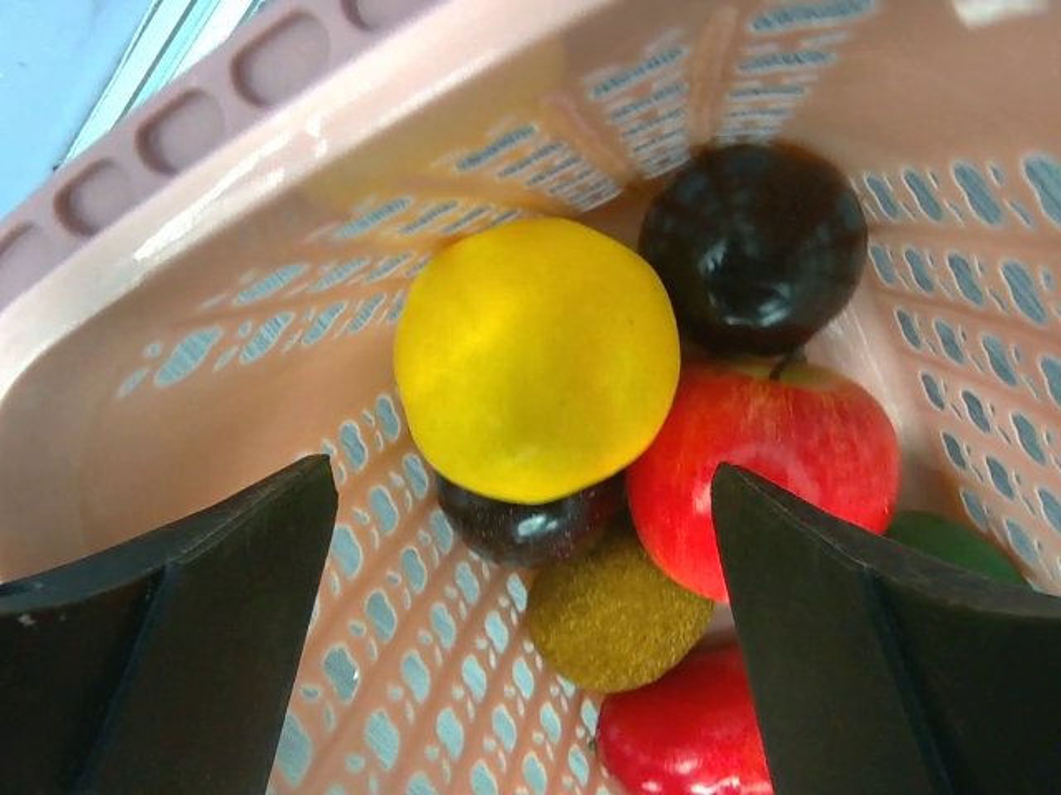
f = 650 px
Tracing a straight line with your finger from the yellow fruit near [536, 340] toward the green fruit near [952, 542], do you move left or right?
right
If the photo were rotated 90 degrees counterclockwise, would the yellow fruit near [536, 340] appear below or above the red fruit near [804, 429]?
below
With y measured upward from the image's bottom edge, is the y of the yellow fruit near [536, 340] less than the y of the green fruit near [952, 542]?
no
